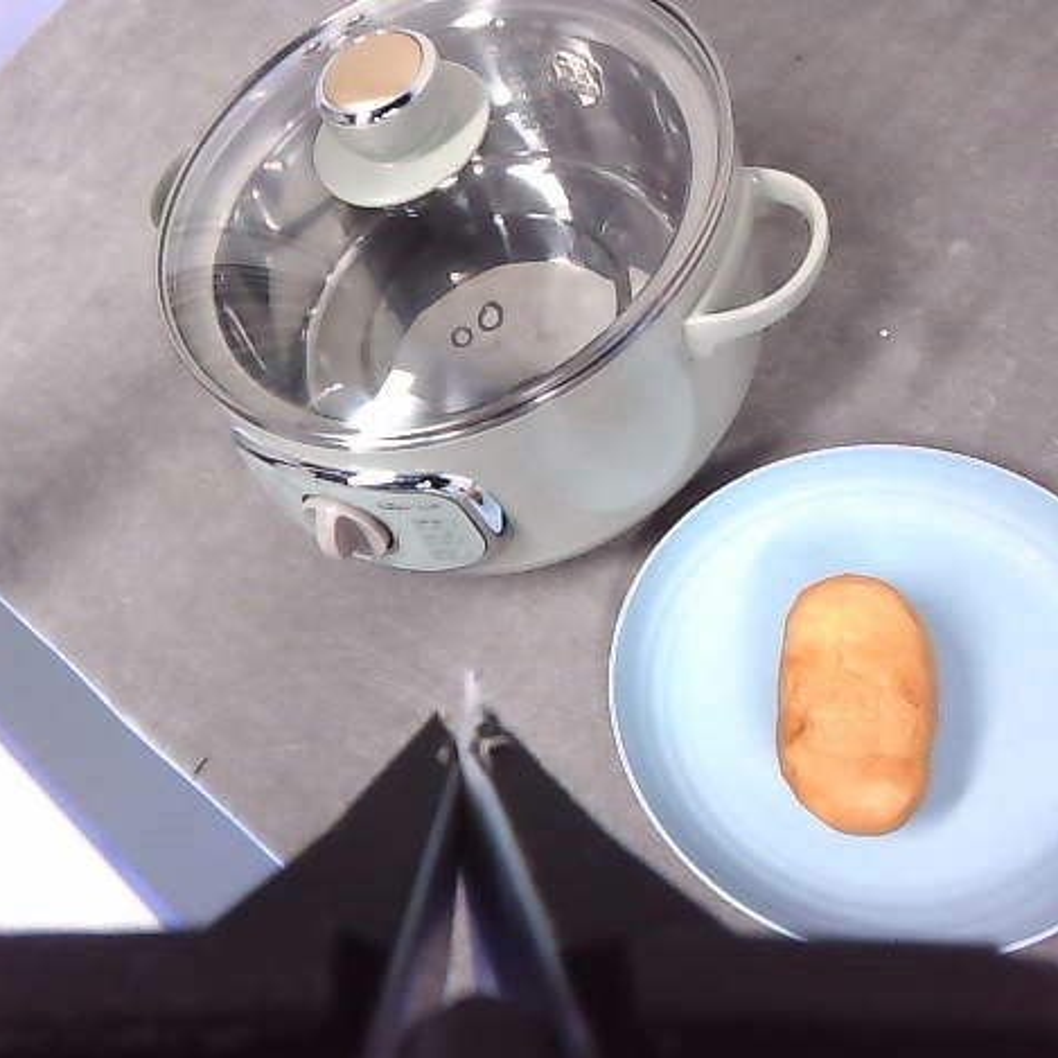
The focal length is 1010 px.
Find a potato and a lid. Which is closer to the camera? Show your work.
Potato: at (856, 677), depth ~ 35.2 cm
Lid: at (344, 314), depth ~ 49.7 cm
Compare the depths: 35.2 < 49.7
Answer: potato
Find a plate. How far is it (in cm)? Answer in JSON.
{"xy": [1045, 801], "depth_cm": 36.6}
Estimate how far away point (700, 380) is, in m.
0.388
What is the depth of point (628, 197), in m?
0.469
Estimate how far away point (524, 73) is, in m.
0.456
